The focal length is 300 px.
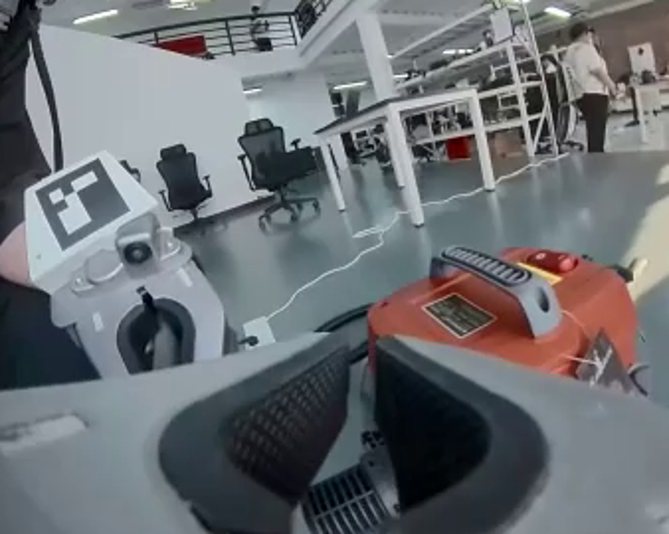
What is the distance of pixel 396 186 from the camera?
2873mm

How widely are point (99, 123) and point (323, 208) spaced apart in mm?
2973

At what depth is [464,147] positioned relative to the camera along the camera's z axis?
3.440m

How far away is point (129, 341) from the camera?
0.180 m

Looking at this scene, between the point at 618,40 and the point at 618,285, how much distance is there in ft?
25.767

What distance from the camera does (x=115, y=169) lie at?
0.190 meters

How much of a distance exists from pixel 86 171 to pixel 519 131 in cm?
354.6

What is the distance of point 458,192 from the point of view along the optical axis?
2.033 m

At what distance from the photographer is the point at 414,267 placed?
1238 mm

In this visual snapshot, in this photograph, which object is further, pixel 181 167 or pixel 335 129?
pixel 181 167

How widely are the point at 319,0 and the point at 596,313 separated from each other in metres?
6.122

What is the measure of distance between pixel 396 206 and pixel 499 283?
6.694ft

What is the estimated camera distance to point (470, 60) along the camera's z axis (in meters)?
2.295

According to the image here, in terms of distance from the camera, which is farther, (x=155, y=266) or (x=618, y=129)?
(x=618, y=129)

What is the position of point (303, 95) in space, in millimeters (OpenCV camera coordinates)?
(-750, -3732, 5889)

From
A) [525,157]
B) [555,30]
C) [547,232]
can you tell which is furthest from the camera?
[555,30]

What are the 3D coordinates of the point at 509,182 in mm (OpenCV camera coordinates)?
(1255, -551, 1870)

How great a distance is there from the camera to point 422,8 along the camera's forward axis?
3515mm

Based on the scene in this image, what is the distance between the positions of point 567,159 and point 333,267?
84.15 inches

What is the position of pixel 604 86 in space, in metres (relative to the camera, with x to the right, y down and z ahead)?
(2.697, -1.622, 1.906)

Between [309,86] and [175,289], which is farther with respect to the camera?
[309,86]

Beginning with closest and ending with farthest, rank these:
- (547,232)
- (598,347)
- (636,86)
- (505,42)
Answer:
1. (598,347)
2. (547,232)
3. (505,42)
4. (636,86)

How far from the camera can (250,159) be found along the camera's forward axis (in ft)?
9.491
